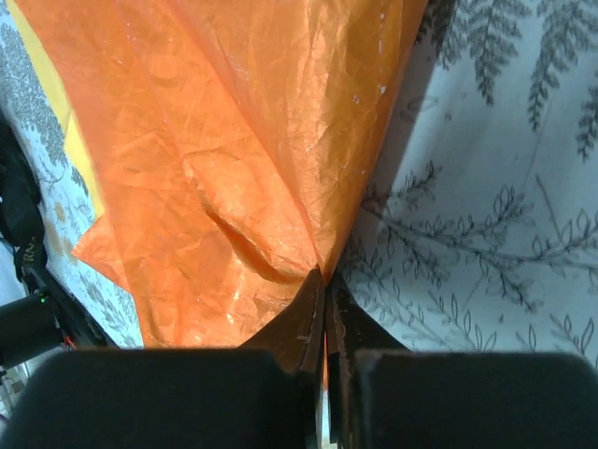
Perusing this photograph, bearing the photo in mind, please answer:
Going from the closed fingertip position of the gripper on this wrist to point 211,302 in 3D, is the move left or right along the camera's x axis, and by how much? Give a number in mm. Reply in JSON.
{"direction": "left", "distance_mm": 50}

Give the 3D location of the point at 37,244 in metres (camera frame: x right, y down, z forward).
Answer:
(-0.264, 0.021, 0.426)

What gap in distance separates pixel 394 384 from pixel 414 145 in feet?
0.317

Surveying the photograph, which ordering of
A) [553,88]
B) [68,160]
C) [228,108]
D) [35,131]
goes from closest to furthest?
1. [553,88]
2. [228,108]
3. [68,160]
4. [35,131]

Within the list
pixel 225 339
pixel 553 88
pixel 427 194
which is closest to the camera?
pixel 553 88

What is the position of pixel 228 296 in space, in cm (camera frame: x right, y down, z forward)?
(-3.1, 3.1, 18.0)

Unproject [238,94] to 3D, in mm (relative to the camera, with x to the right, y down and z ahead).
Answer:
(-21, -46, 144)

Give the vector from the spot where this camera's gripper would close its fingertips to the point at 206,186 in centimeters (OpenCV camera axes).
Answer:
(-4.8, -3.6, 2.2)

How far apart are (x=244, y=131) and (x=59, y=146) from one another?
0.230 meters

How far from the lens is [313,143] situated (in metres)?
0.117

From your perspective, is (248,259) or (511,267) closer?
(511,267)

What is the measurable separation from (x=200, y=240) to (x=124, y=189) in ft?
0.172

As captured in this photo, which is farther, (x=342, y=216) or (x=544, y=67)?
(x=342, y=216)

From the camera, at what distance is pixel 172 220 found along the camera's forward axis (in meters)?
0.192

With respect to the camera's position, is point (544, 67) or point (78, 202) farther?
point (78, 202)

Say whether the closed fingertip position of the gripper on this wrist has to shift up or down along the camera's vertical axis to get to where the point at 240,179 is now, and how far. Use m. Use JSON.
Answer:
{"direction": "up", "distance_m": 0.038}

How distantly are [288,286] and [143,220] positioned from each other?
0.288ft

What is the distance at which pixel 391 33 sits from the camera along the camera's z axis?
101 millimetres

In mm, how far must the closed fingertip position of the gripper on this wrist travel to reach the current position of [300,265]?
12

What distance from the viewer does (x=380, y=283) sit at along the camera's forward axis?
0.464 feet

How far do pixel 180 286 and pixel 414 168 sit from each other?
12.8cm

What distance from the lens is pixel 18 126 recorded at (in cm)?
37.6

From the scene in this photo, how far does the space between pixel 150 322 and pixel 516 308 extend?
172 millimetres

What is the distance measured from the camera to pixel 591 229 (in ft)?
0.299

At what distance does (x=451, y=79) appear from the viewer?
10.4 cm

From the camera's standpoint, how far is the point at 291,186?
13.2 cm

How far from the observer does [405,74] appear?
0.369ft
